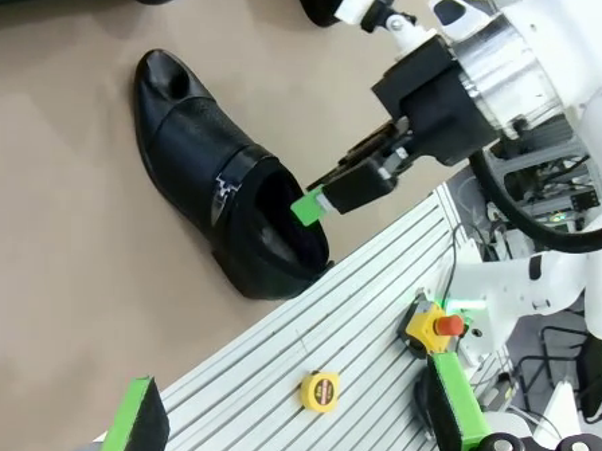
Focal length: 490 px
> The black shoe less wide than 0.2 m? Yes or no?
Yes
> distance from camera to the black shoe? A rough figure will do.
Around 0.42 m.
